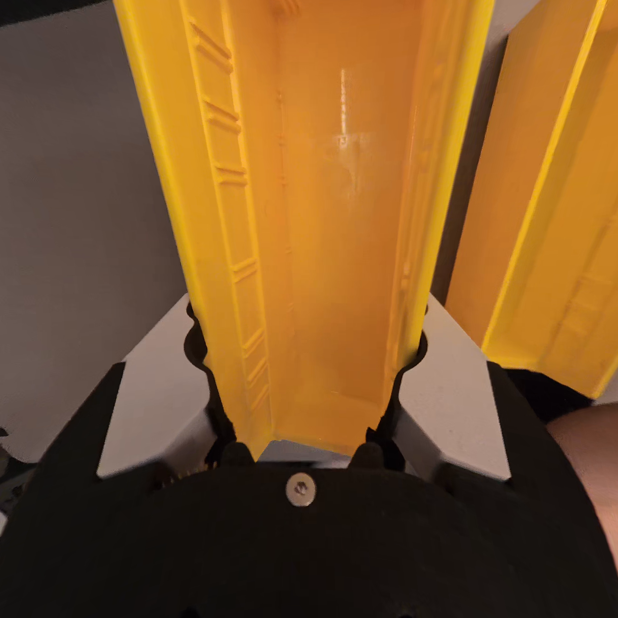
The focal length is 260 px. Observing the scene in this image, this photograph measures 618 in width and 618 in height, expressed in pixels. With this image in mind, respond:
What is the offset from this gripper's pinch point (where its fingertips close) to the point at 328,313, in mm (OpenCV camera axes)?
(17, 18, 61)

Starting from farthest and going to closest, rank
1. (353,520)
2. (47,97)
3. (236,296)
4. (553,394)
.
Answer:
1. (553,394)
2. (47,97)
3. (236,296)
4. (353,520)

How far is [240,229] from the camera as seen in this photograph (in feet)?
0.46

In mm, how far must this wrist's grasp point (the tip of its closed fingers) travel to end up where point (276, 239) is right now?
47

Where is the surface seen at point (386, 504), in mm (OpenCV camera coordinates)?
(14, 36, 48)

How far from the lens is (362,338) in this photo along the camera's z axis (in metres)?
0.21

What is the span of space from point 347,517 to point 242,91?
174mm

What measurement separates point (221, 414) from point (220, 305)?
63 mm

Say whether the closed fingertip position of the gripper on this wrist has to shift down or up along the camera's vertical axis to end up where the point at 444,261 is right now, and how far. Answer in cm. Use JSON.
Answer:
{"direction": "up", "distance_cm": 3.7}

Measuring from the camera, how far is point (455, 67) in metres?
0.07

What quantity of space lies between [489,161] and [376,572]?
0.903ft

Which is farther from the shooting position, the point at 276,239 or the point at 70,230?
the point at 70,230

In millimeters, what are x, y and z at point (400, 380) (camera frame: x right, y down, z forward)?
(27, 21, 77)

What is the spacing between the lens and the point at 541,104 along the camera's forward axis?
15.4cm

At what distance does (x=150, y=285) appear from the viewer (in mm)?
316

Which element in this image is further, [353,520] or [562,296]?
[562,296]

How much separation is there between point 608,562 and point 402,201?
165 millimetres

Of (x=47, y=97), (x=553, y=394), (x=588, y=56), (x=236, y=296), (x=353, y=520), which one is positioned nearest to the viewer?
(x=353, y=520)

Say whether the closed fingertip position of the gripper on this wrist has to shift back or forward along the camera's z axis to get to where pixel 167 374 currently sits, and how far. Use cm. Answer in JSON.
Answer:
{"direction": "back", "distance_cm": 7.3}

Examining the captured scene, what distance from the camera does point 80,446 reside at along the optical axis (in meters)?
0.06

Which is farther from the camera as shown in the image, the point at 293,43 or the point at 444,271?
the point at 444,271

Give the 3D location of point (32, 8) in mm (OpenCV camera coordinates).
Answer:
(-224, -243, 210)

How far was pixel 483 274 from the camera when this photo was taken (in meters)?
0.21

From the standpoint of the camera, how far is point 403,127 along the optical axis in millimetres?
154

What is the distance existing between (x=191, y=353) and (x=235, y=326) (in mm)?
51

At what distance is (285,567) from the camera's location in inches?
1.61

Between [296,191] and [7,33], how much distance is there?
0.948 feet
